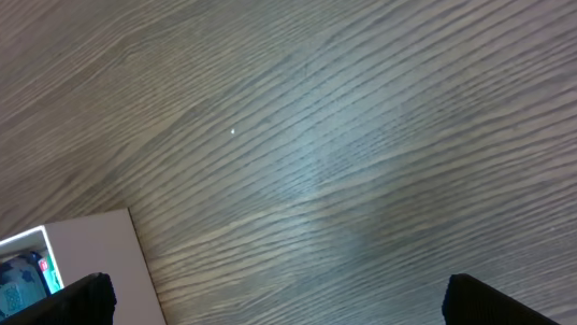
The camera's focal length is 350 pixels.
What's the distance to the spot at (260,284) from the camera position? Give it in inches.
Around 12.9 in.
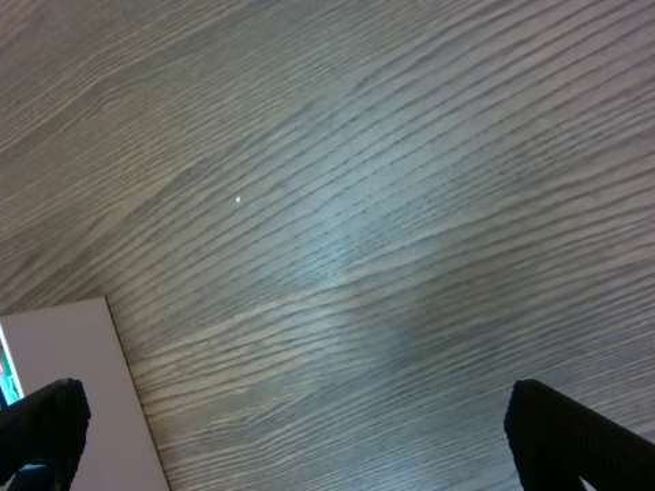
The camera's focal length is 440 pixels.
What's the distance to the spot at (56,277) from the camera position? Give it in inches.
Around 14.0 in.
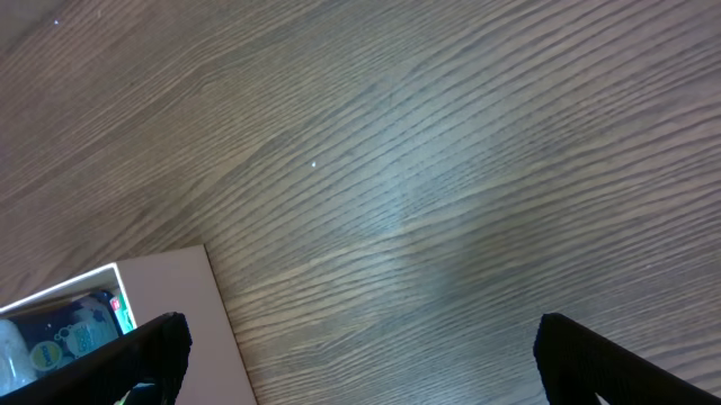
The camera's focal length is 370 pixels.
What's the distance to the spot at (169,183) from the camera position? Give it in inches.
Around 14.7 in.
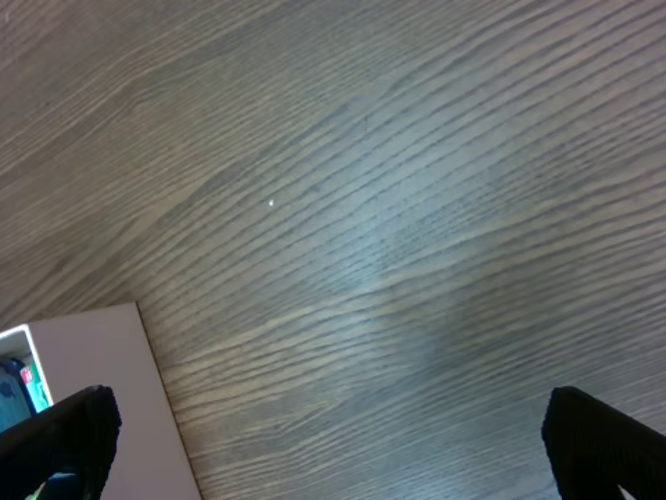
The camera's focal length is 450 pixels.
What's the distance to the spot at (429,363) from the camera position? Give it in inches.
Around 12.2 in.
